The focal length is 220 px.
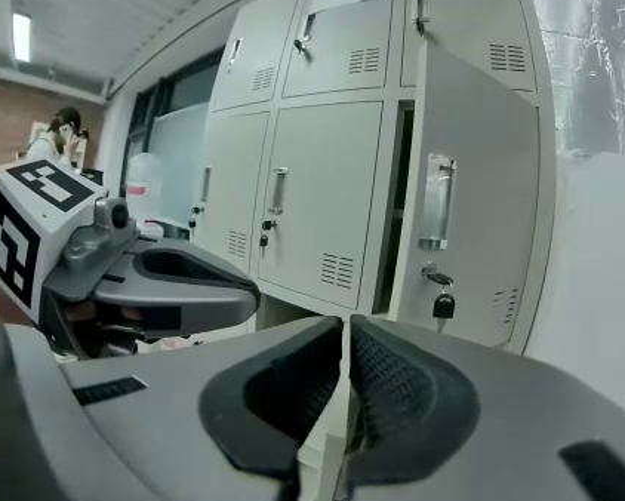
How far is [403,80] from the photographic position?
335mm

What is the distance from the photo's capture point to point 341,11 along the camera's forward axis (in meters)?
0.368

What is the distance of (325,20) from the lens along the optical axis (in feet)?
1.290

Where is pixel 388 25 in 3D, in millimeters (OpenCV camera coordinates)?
(156, -489, 322)

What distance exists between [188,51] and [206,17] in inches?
23.51

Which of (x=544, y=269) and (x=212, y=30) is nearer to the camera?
(x=544, y=269)

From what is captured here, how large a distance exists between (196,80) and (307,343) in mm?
3102

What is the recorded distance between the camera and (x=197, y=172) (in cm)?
68.2

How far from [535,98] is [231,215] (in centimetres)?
74.6

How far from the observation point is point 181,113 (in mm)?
2088

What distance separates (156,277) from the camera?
0.468 feet

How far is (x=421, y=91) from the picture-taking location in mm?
194

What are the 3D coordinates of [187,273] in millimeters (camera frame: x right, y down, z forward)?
(-106, 22, 186)

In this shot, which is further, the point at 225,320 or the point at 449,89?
the point at 449,89

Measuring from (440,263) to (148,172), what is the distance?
1935mm

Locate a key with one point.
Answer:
[443, 303]

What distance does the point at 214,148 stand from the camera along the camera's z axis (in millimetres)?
632

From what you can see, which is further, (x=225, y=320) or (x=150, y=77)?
(x=150, y=77)
